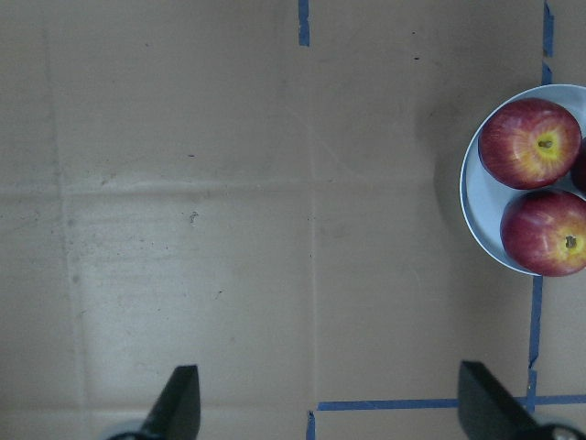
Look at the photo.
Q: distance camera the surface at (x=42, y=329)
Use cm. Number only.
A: 44.2
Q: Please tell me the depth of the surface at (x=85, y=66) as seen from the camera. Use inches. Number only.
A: 16.1
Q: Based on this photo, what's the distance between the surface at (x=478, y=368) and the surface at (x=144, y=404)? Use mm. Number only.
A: 411
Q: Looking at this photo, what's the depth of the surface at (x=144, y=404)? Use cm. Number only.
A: 45.1
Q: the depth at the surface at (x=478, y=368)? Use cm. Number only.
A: 13.6
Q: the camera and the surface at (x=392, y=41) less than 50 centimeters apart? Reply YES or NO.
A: YES
